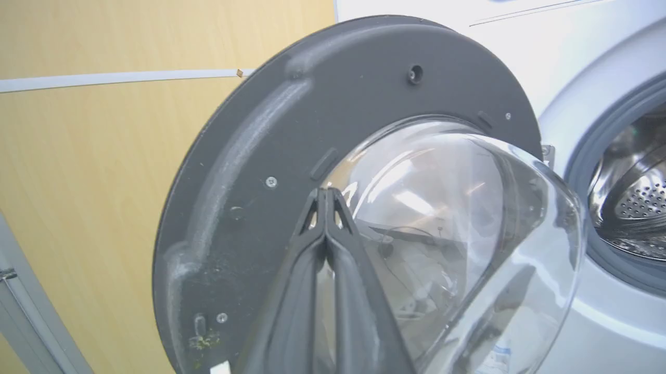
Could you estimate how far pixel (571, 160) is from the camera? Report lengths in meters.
Around 0.355 m.
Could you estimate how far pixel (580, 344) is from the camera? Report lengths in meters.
Around 0.407 m.
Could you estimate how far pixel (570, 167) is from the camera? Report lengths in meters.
Around 0.358 m.
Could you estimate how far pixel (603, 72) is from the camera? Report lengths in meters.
Around 0.305 m.
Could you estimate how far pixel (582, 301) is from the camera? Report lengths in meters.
Around 0.398 m.
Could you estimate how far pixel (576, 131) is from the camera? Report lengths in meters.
Around 0.342 m.
